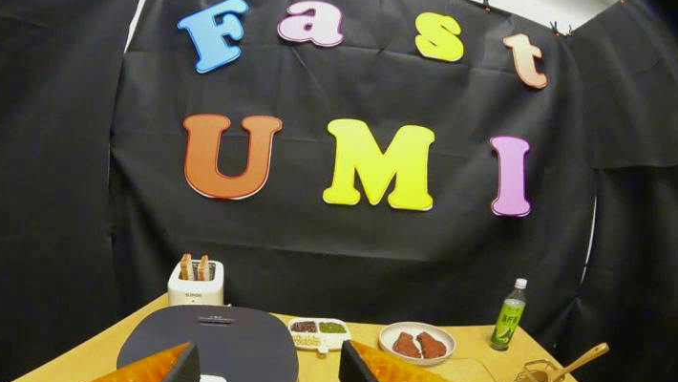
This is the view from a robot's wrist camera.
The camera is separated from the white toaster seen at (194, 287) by 54.9 cm.
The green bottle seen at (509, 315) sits 61.6 cm from the camera.
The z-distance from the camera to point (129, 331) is 49.4 cm.
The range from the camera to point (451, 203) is 94.3 cm.
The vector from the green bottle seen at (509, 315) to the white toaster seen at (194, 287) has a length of 74.9 cm.
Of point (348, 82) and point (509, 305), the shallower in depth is point (509, 305).
